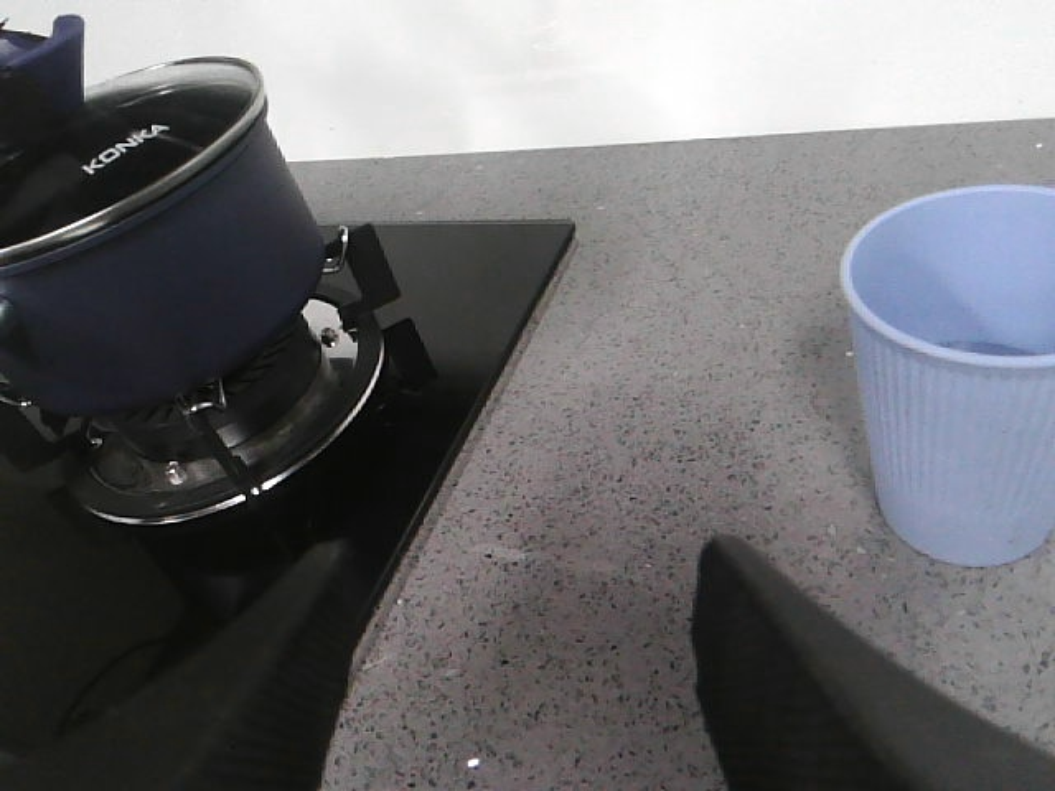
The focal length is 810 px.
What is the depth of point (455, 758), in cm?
27.2
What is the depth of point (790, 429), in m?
0.34
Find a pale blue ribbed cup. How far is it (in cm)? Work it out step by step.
Location: (950, 272)
Opposite edges: (947, 191), (947, 561)
Size in pixels = 561 - 191 = 370 px
Actual size: about 12.2 cm
Distance = focal length * actual size / size in pixels = 810 * 12.2 / 370 = 26.7 cm
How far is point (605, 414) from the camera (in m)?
0.38
